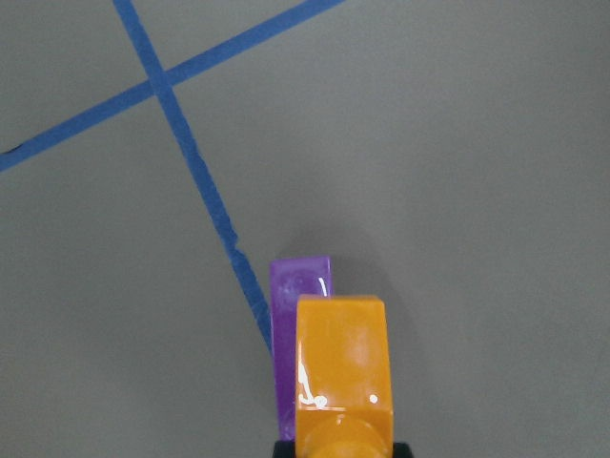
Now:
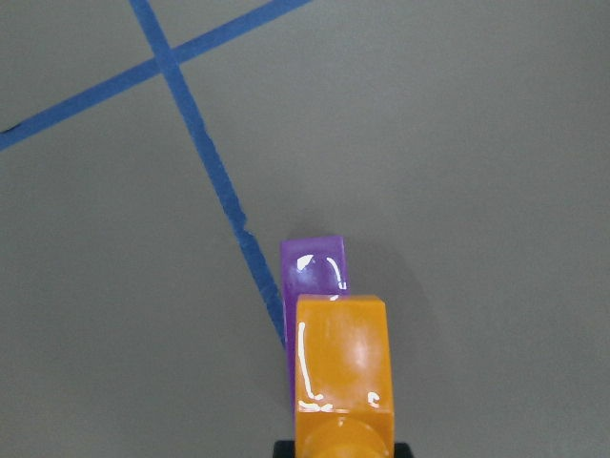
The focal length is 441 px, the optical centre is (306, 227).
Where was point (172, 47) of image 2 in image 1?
[165, 69]
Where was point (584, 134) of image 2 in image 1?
[570, 155]
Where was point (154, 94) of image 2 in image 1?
[149, 116]
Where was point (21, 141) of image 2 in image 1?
[22, 162]
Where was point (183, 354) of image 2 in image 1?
[178, 367]
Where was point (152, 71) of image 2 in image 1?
[147, 93]
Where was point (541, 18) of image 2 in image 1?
[530, 39]
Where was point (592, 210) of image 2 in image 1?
[576, 231]
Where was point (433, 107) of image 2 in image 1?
[420, 128]
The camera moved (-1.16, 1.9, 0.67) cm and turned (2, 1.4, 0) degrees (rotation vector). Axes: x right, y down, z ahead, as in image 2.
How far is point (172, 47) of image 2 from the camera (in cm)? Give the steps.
Match in image 1: (165, 69)
Lens distortion: small
Corrected for the turn = (165, 69) rotated by (-2, -1.4, 0) degrees = (155, 85)
Shift in y = 85 − 47 = 38 px
Pixels from centre = 85 − 227 = -142 px
Depth = (focal length × move down − pixels from centre × move ahead) / shift = (441 × 1.9 − (-142) × 0.67) / 38 = (837.9 − (-95.14)) / 38 = 933.04 / 38 = 24.6 cm
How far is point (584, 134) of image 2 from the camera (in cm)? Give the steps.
Match in image 1: (570, 155)
Lens distortion: small
Corrected for the turn = (570, 155) rotated by (-2, -1.4, 0) degrees = (554, 172)
Shift in y = 172 − 134 = 38 px
Pixels from centre = 172 − 227 = -55 px
Depth = (focal length × move down − pixels from centre × move ahead) / shift = (441 × 1.9 − (-55) × 0.67) / 38 = (837.9 − (-36.85)) / 38 = 874.75 / 38 = 23.0 cm
